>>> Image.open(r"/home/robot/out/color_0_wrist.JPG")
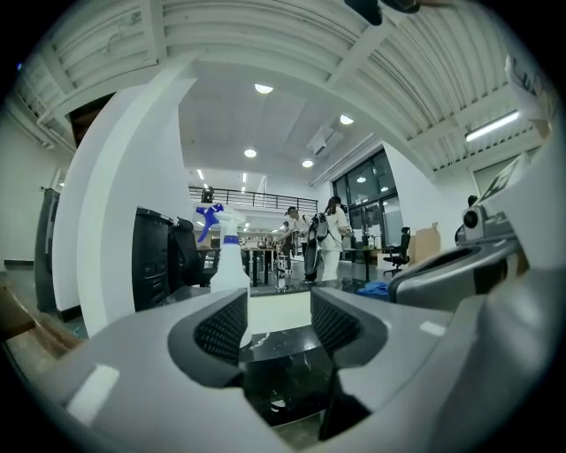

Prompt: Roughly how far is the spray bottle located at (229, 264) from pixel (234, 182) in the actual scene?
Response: Approx. 7.88 m

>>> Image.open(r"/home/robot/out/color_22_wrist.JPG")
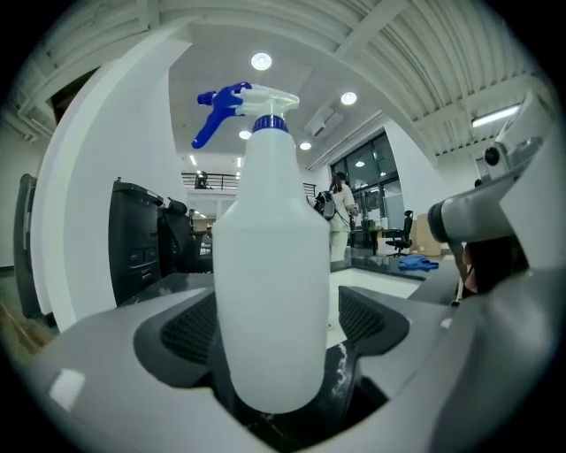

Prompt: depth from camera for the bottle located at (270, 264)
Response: Approx. 0.06 m

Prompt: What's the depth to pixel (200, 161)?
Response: Approx. 5.92 m

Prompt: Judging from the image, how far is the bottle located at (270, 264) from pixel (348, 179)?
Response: Approx. 6.50 m

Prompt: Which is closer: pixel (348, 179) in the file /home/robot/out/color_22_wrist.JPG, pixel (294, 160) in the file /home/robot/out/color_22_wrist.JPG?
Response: Pixel (294, 160) in the file /home/robot/out/color_22_wrist.JPG

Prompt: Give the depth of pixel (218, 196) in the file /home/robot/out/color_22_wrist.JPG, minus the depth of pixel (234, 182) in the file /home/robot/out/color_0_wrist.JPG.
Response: -2.13 m

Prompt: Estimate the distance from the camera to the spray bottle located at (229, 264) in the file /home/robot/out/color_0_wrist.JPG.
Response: Approx. 0.23 m

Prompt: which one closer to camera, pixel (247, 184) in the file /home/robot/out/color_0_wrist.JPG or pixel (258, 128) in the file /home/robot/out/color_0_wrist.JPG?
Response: Pixel (258, 128) in the file /home/robot/out/color_0_wrist.JPG

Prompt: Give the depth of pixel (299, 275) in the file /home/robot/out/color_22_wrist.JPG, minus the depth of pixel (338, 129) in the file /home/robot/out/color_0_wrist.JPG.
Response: -4.21 m

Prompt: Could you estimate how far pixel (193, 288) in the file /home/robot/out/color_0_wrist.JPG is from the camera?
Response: Approx. 0.52 m

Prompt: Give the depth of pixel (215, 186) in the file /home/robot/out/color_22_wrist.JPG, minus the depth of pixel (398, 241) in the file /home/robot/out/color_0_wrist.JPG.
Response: 1.98 m

